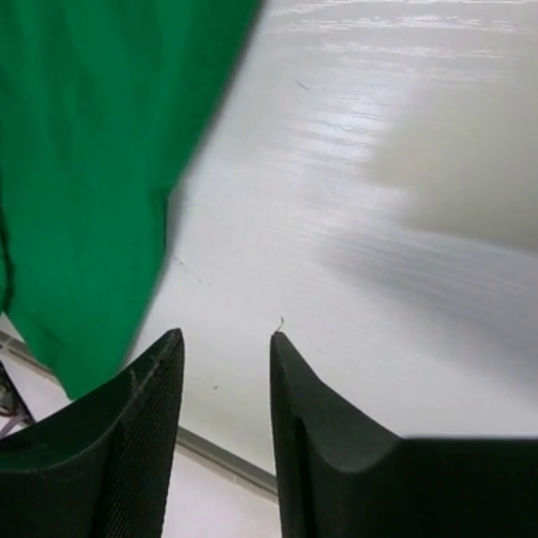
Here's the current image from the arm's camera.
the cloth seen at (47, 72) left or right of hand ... Left
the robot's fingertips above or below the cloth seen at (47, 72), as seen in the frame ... Below
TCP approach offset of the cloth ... 0.107m
